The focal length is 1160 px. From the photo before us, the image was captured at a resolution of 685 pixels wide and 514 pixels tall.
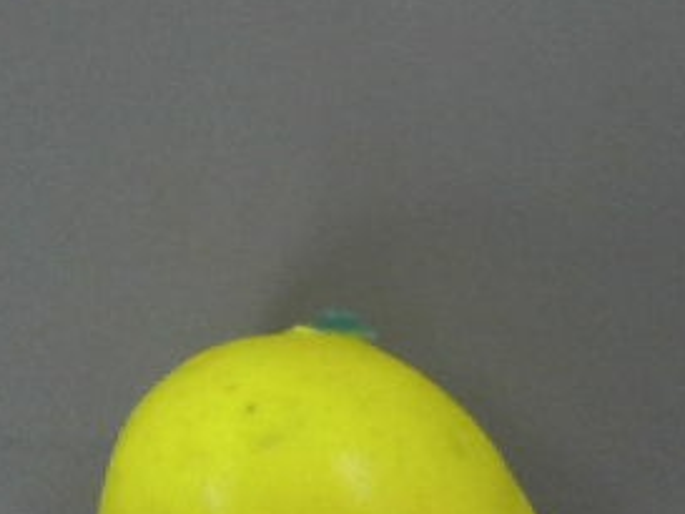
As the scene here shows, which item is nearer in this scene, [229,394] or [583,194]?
[229,394]

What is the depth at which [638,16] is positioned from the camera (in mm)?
187

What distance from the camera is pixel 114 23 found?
0.183m

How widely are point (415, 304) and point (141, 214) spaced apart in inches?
1.82

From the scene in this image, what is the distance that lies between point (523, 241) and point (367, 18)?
0.143 feet

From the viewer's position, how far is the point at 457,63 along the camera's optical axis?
0.186 metres

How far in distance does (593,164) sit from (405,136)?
3.1cm

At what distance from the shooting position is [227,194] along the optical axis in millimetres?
186

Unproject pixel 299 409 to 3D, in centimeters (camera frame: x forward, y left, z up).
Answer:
(14.1, 0.5, -1.8)

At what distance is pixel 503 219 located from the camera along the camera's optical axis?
188 millimetres

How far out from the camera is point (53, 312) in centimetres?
18.6

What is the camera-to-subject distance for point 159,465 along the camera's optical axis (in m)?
0.143

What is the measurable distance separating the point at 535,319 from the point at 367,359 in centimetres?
4.8

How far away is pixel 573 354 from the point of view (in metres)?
0.190

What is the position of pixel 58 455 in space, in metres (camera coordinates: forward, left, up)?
(0.188, 0.046, -0.032)

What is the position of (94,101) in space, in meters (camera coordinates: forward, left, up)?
(0.184, 0.040, 0.025)

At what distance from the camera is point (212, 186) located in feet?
0.609

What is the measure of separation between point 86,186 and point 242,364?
0.177 feet

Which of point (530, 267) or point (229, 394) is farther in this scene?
point (530, 267)

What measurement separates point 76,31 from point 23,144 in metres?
0.020

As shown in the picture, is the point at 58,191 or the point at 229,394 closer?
the point at 229,394
